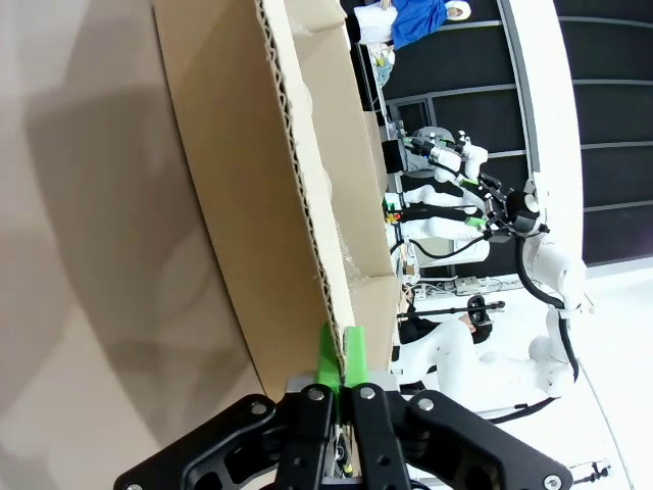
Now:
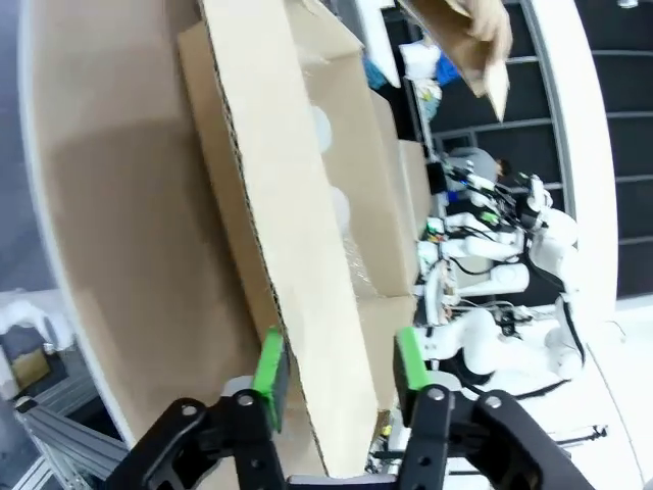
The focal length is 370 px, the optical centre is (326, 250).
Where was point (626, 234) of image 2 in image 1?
[592, 202]
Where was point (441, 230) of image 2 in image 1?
[399, 206]
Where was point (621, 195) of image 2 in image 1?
[587, 162]
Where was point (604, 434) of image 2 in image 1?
[605, 474]
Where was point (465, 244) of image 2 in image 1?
[427, 225]
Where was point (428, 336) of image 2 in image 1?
[394, 359]
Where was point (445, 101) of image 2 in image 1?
[399, 66]
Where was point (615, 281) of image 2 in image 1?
[581, 248]
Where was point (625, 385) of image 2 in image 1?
[598, 359]
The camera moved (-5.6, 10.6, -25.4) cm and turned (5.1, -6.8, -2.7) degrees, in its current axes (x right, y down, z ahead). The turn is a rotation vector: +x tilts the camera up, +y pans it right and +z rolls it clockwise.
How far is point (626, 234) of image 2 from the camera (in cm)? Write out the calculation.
Same point in image 1: (592, 202)
Lens distortion: too large to triangulate
Depth ≈ 394.5 cm
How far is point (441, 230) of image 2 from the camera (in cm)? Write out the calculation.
Same point in image 1: (399, 206)
Lens distortion: small
With the camera's turn undone = (399, 206) rotated by (-5.1, 6.8, 2.7) degrees = (447, 243)
Shift in y = 243 - 230 = 13 px
Pixels from centre = 243 - 250 = -7 px
Depth = (focal length × move down - pixels from centre × move ahead) / shift = (370 × 10.6 - (-7) × (-25.4)) / 13 = (3922 - 177.8) / 13 = 3744.2 / 13 = 288.0 cm
